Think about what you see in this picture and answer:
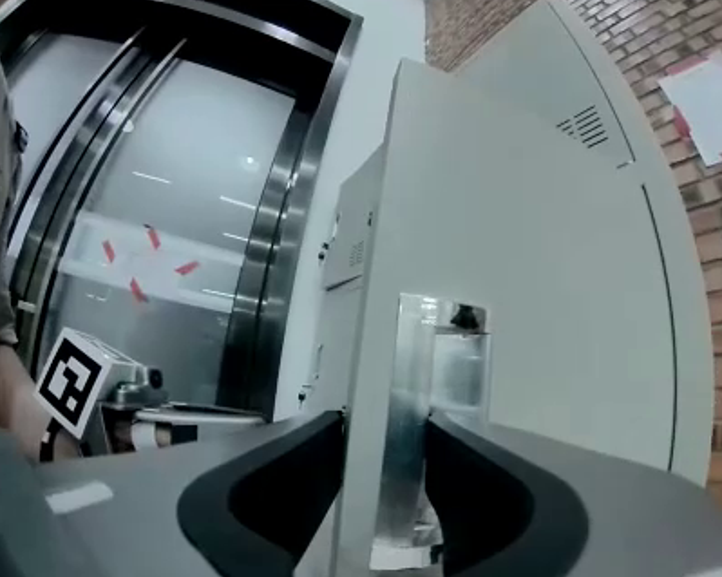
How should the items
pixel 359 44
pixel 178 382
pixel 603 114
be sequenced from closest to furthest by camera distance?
pixel 603 114 < pixel 178 382 < pixel 359 44

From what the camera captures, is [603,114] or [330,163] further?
[330,163]

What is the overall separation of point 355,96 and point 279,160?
0.51 metres

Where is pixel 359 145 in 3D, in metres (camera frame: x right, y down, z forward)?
(-0.017, -0.653, 1.163)

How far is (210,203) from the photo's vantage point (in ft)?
3.47

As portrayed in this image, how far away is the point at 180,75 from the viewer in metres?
1.04

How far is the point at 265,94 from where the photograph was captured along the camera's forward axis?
1235 mm

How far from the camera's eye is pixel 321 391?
2.559ft

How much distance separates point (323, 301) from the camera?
0.94m

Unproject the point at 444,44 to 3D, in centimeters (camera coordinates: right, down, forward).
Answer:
(53.2, -168.6, 143.4)

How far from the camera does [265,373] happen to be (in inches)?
34.29

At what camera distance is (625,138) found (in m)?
0.19

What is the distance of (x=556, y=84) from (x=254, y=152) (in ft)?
4.07

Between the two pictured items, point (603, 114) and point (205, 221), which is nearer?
point (603, 114)

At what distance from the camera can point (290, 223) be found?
0.97m

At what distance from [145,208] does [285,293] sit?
0.69m

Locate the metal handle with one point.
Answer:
(413, 424)

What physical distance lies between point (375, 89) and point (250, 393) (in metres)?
1.58
